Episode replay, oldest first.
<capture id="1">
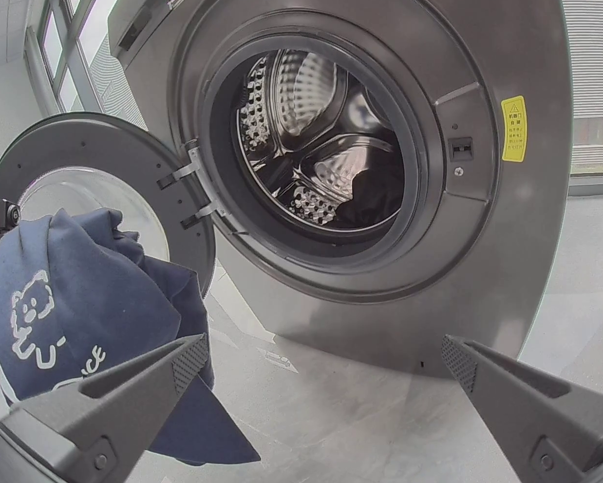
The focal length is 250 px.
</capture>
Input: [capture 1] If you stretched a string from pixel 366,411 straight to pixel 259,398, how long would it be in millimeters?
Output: 253mm
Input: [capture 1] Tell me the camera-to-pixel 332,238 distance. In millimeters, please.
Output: 425mm
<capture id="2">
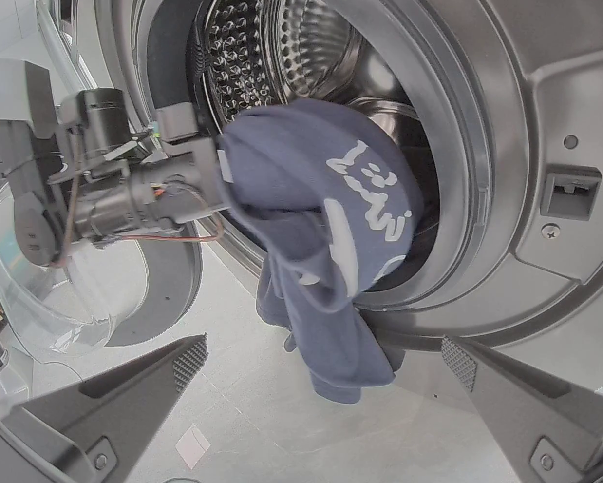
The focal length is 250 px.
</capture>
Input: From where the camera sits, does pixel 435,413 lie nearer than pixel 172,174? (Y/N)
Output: N
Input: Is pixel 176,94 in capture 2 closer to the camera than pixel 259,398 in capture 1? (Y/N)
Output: Y
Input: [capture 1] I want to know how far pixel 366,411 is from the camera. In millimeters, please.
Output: 457mm
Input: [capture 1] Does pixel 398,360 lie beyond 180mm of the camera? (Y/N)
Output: Y
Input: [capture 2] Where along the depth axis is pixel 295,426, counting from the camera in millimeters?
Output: 471mm
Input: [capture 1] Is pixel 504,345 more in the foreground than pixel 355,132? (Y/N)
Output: Y
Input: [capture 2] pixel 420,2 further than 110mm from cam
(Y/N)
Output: N
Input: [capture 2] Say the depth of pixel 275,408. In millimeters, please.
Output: 517mm
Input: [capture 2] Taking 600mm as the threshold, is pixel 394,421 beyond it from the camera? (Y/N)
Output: N
